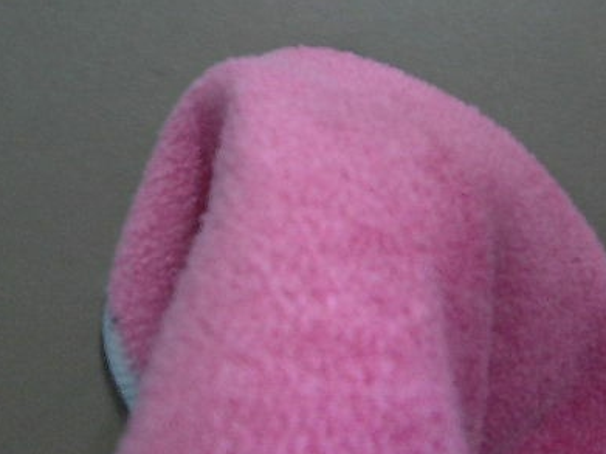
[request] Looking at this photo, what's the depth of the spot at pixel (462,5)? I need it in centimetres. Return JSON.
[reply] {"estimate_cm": 15.8}
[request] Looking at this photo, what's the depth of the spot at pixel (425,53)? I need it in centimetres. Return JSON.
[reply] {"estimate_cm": 15.8}
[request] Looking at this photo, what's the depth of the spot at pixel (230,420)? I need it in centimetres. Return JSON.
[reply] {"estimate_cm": 8.7}
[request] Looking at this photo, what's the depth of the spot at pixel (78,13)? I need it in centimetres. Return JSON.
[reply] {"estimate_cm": 15.3}
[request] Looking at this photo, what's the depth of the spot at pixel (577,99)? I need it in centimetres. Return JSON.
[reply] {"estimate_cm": 16.2}
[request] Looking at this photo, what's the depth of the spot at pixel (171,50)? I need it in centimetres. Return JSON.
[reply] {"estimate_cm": 15.5}
